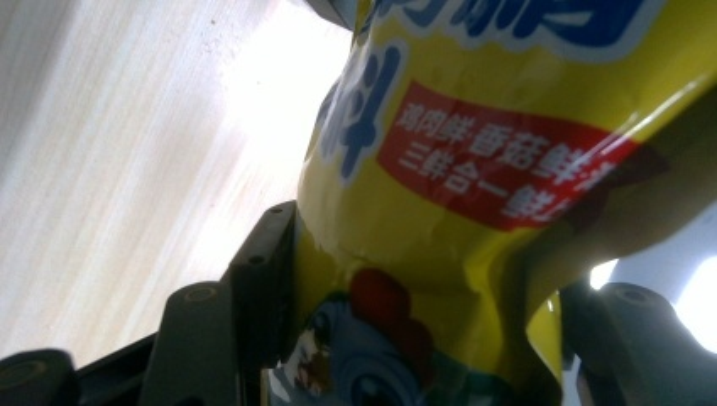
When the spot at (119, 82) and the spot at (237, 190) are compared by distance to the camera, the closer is the spot at (119, 82).
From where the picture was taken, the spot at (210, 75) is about 208 mm away.
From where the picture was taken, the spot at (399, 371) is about 64 mm away.
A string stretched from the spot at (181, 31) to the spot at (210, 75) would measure 34 mm.
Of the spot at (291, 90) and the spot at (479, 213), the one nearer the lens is the spot at (479, 213).
